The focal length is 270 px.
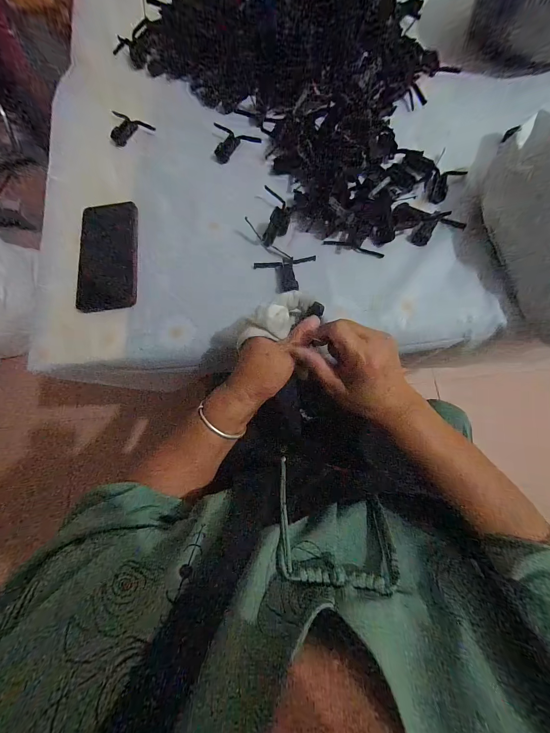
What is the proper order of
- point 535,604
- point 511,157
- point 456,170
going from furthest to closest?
point 456,170
point 511,157
point 535,604

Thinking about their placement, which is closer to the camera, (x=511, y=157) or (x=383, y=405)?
(x=383, y=405)

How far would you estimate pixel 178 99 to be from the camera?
17.79 inches

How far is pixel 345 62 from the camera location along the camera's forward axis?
15.83 inches

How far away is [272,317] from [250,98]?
426 mm

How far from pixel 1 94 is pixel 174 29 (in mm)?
1045

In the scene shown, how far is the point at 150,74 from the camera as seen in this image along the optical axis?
0.463 m

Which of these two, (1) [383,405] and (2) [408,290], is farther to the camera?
(2) [408,290]

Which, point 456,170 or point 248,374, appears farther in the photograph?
point 456,170

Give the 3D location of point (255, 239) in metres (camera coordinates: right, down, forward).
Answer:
(-0.028, -0.179, 0.377)

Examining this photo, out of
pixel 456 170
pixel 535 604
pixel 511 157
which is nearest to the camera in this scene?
pixel 535 604

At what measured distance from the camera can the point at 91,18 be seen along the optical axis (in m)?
0.475

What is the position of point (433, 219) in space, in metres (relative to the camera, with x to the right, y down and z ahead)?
(0.220, -0.206, 0.374)

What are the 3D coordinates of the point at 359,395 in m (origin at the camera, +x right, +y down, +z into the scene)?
(0.078, 0.026, 0.247)

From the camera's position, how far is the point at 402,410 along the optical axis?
256mm

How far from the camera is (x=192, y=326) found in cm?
36.0

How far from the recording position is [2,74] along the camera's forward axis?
3.084ft

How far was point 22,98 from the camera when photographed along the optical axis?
1002 mm

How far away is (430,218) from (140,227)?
41.2 centimetres

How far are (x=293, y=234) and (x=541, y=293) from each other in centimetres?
31.5

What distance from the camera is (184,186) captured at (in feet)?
1.355

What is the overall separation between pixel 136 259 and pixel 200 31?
0.400 meters

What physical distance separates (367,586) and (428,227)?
42.0 centimetres
